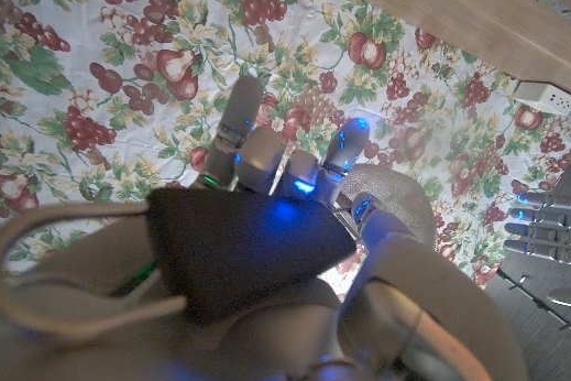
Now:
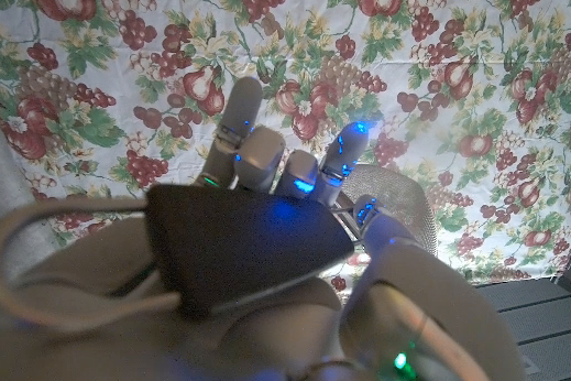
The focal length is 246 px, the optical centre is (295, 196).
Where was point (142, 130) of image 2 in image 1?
[94, 90]
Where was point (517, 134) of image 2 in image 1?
[448, 203]
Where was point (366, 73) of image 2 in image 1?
[341, 112]
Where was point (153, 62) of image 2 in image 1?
[128, 24]
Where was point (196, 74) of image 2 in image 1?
[174, 53]
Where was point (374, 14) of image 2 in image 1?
[359, 63]
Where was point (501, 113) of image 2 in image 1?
[440, 182]
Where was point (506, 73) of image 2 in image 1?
[451, 150]
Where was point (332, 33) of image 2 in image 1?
[319, 66]
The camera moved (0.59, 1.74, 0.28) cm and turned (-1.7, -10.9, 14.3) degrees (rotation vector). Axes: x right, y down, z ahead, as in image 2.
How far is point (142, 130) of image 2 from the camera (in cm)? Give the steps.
Match in image 1: (94, 90)
Lens distortion: small, but non-square pixels can throw off triangulation
Estimated depth ≈ 53.4 cm
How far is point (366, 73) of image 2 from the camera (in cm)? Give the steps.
Match in image 1: (341, 112)
Lens distortion: small, but non-square pixels can throw off triangulation
Estimated depth ≈ 54.9 cm
